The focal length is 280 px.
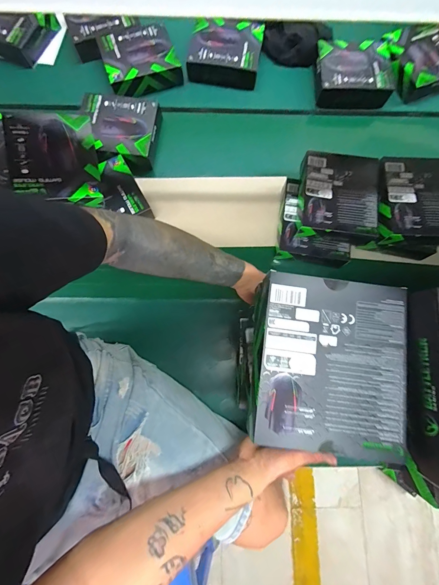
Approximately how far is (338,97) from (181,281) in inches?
24.03

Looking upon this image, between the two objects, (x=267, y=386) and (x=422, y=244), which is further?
(x=422, y=244)

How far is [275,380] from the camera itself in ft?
0.998

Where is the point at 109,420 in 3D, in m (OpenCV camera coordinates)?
(-0.165, 0.192, 0.435)

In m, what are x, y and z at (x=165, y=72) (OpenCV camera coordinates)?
(-0.134, -0.549, 0.677)

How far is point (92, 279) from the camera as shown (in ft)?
2.155

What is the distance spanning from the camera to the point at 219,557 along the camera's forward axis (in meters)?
1.166

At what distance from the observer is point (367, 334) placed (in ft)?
1.009

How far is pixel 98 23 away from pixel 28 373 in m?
0.879

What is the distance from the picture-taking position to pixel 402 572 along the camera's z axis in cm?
109.7

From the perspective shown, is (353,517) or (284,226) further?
(353,517)

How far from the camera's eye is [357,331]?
12.14 inches

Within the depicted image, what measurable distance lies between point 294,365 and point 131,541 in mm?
273

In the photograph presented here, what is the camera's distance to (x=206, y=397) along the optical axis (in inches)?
23.86

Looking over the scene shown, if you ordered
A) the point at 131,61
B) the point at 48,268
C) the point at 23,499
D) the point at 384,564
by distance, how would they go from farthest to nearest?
the point at 384,564, the point at 131,61, the point at 23,499, the point at 48,268

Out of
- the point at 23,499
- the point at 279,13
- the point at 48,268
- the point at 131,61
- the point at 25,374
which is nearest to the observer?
the point at 279,13

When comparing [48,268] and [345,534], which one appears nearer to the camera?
[48,268]

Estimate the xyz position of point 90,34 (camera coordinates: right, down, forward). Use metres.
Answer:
(-0.328, -0.659, 0.694)

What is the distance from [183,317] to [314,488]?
109.7 centimetres

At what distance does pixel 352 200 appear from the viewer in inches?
22.28

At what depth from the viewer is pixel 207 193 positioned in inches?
26.75

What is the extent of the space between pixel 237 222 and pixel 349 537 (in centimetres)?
130.8

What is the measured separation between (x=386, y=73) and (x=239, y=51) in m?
0.371
